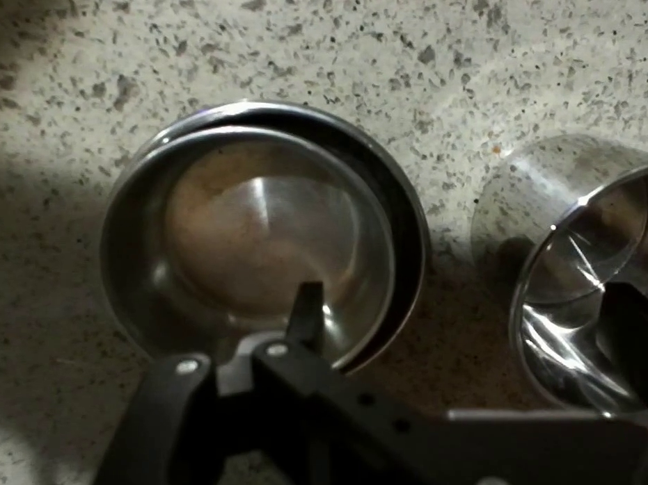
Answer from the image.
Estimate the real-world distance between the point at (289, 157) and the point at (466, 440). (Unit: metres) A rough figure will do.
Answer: 0.16 m
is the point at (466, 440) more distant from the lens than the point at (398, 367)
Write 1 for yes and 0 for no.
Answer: 0
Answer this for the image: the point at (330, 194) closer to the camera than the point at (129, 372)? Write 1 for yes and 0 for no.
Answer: 1
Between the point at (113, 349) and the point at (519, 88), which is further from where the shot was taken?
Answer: The point at (113, 349)
